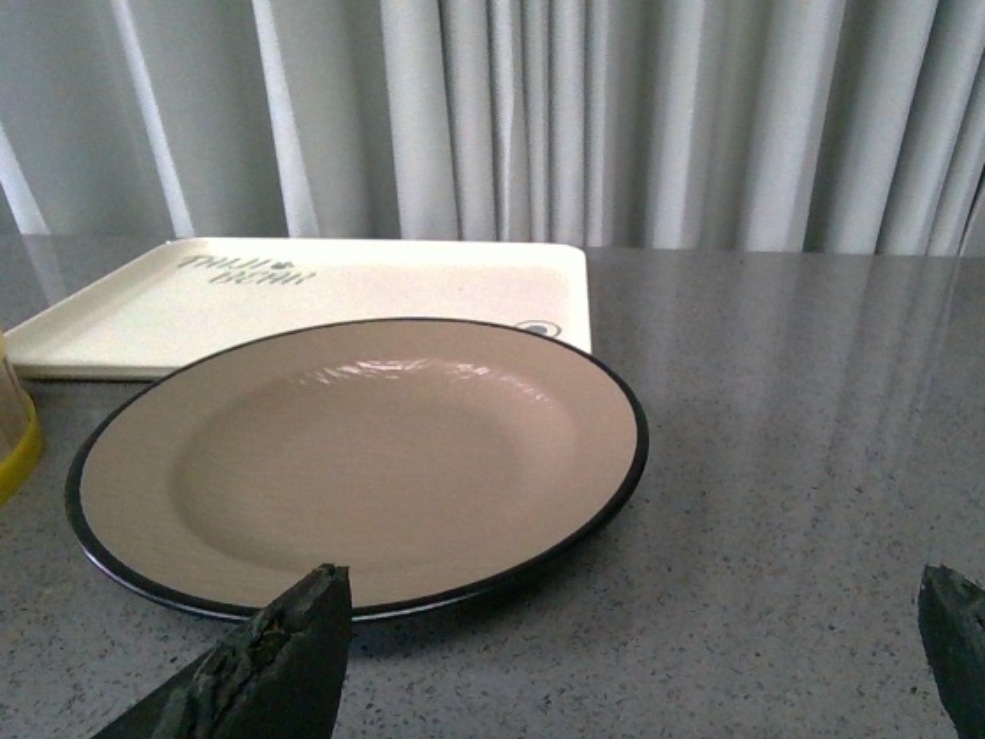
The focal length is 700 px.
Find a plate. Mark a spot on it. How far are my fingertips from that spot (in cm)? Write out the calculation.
Where the fingertips would meet: at (618, 586), depth ≈ 10.0 cm
Plate: at (431, 456), depth ≈ 33.4 cm
Ahead = object depth − fingertip depth = 33.4 − 10.0 = 23.4 cm
Right of the fingertips ≈ -7.1 cm
Down from the fingertips ≈ -0.9 cm
Straight-line distance = √(ahead² + right² + down²) = √(23.4² + (-7.1)² + (-0.9)²) = 24.5 cm
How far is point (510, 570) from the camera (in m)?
0.223
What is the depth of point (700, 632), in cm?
26.2
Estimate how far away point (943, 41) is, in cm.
60.3
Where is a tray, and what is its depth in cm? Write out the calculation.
Pixel: (194, 298)
Edges: (34, 317), (584, 282)
Apparent span = √((584 − 34)² + (317 − 282)²) = 551 px
Actual span ≈ 40.0 cm
Depth = focal length × actual span ÷ apparent span = 700 × 40.0 ÷ 551 = 50.8 cm
